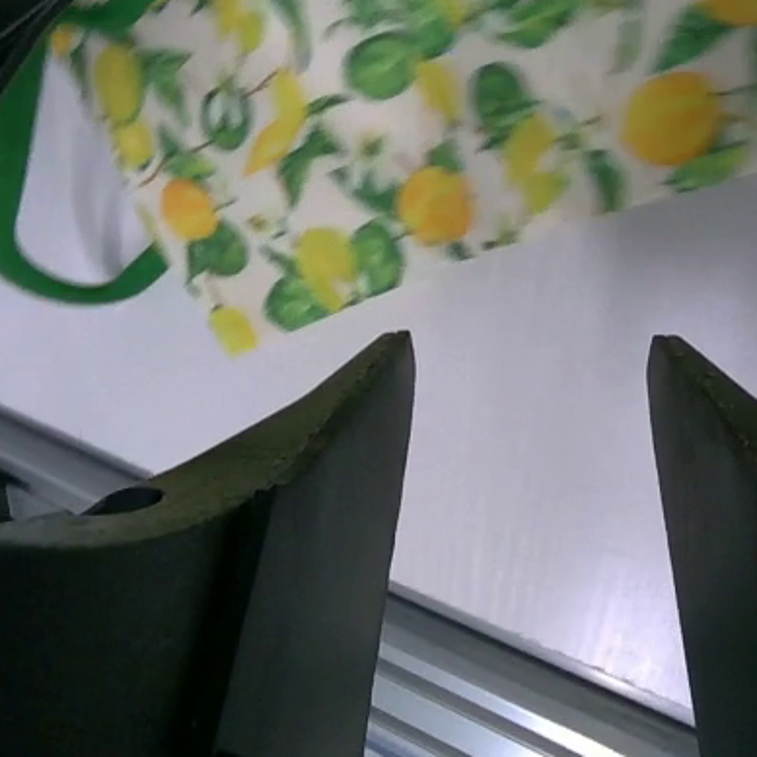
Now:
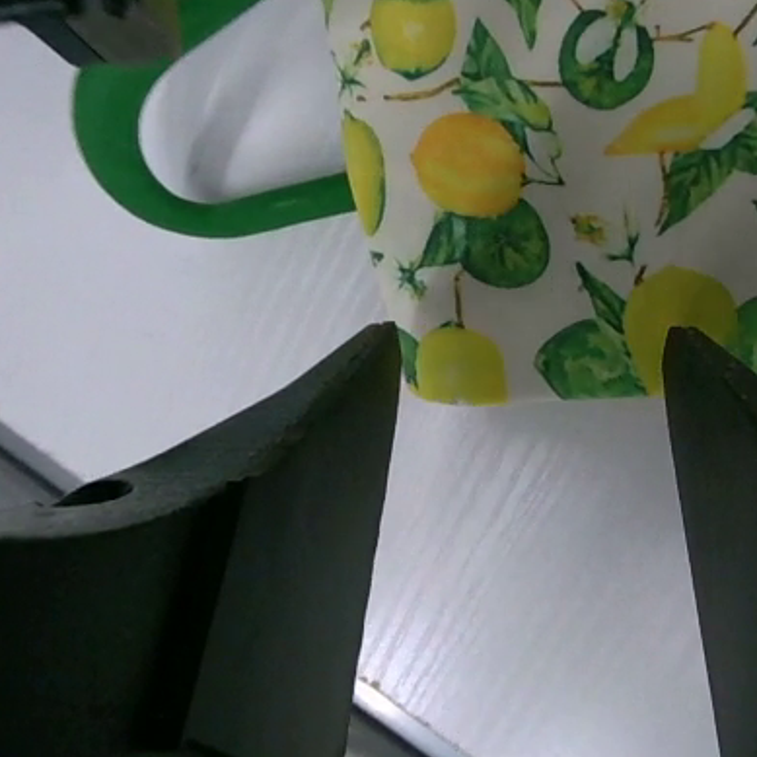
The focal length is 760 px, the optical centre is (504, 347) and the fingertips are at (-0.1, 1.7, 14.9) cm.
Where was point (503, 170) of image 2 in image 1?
[203, 205]
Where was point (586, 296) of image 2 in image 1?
[275, 264]
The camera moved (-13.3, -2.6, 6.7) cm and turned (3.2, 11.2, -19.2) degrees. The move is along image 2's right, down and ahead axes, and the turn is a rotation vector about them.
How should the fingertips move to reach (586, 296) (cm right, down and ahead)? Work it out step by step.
In image 1: (275, 264)
Lens distortion: small
Corrected for the turn = (275, 264) rotated by (-3.2, -11.2, 19.2) degrees = (143, 200)
Disparity in x = 143 - 586 = -443 px
Pixels from centre = 143 - 504 = -361 px
Depth = (focal length * move right - pixels from centre * move ahead) / disparity = (760 * (-13.3) - (-361) * 6.7) / (-443) = (-10108 - (-2418.7)) / (-443) = -7689.3 / (-443) = 17.4 cm
Right of the camera = (x - centre x) * depth / focal length = (586 - 504) * 17.4 / 760 = 1.9 cm
Down from the camera = (y - centre y) * depth / focal length = (296 - 347) * 17.4 / 760 = -1.2 cm
Offset = (right, down, depth) - fingertips = (1.9, -1.2, 17.4) - (-0.1, 1.7, 14.9) = (2.0, -2.9, 2.5) cm
Between the fingers? no
